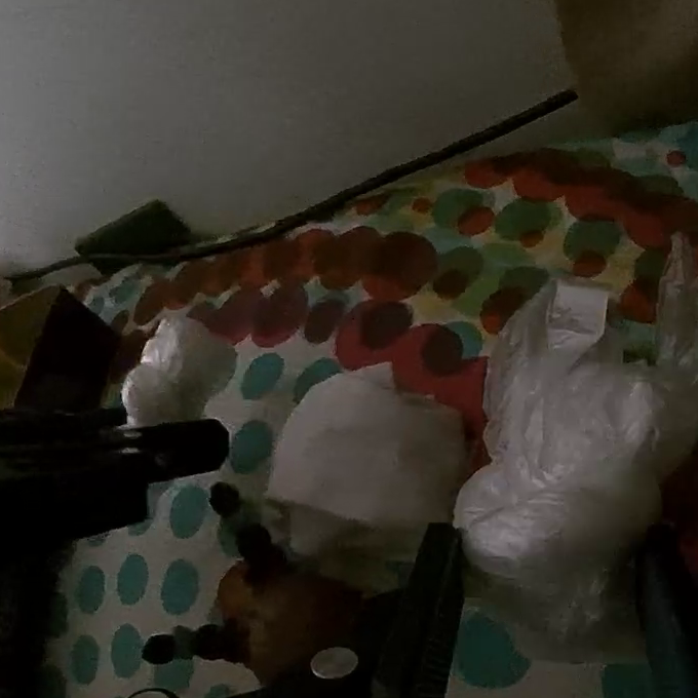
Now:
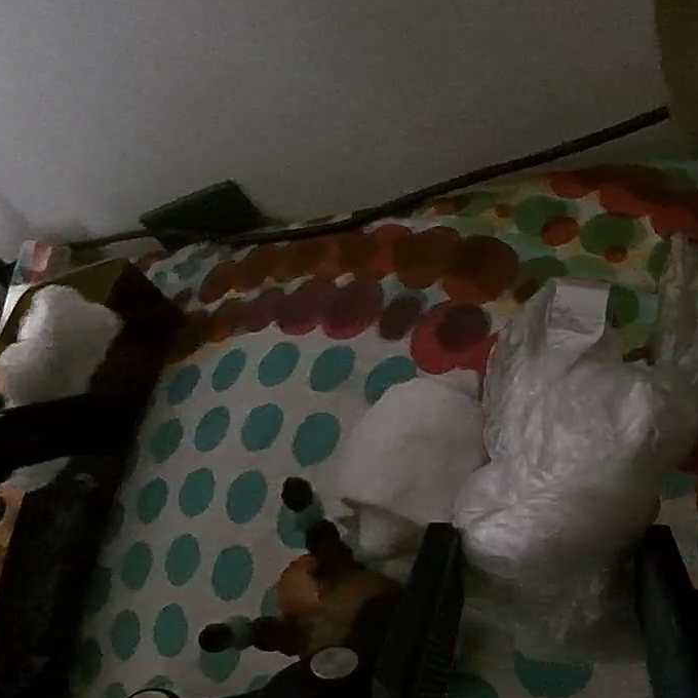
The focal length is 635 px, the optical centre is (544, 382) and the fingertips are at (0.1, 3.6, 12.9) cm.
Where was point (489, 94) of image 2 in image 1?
[398, 91]
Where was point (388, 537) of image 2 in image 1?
[318, 537]
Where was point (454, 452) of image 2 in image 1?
[374, 446]
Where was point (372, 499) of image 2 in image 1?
[297, 499]
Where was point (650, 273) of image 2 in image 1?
[567, 255]
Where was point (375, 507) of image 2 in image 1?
[302, 507]
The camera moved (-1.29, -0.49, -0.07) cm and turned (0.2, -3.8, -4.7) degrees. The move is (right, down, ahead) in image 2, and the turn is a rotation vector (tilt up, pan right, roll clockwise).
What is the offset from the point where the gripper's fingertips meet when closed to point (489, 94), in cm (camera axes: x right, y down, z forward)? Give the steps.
Match in image 1: (398, 91)
Lens distortion: too large to triangulate
Depth by eye ≈ 26.6 cm
Right of the camera ≈ -2.5 cm
Down from the camera ≈ -13.0 cm
Offset = (right, down, depth) - fingertips = (-2.5, -13.0, 26.6) - (0.1, 3.6, 12.9) = (-2.6, -16.6, 13.7) cm
Would closing now pinch that exact spot? no
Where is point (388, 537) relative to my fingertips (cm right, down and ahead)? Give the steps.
Match in image 1: (318, 537)
Lens distortion: too large to triangulate
Depth by eye ≈ 17.7 cm
Right of the camera ≈ -4.6 cm
Down from the camera ≈ 4.5 cm
Offset = (right, down, depth) - fingertips = (-4.6, 4.5, 17.7) - (0.1, 3.6, 12.9) = (-4.7, 0.9, 4.8) cm
Would closing now pinch that exact spot? no
